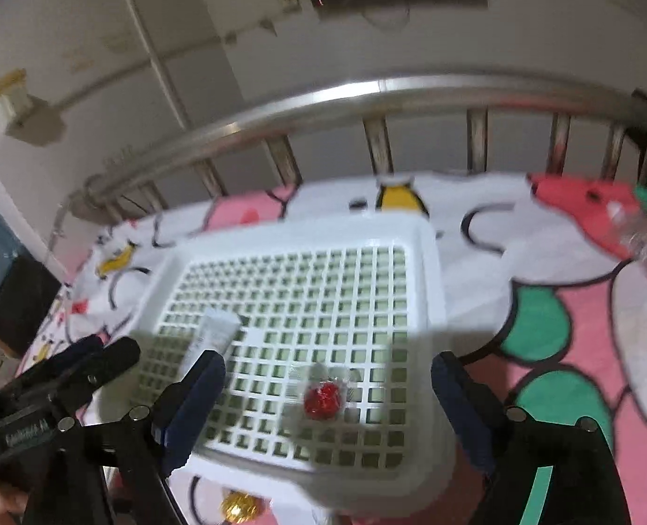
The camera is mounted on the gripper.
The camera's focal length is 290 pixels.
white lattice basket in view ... Yes
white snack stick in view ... Yes
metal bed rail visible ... Yes
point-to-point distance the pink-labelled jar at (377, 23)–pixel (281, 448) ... Pink-labelled jar not found
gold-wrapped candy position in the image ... (241, 506)
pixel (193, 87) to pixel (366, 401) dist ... 47.7 inches
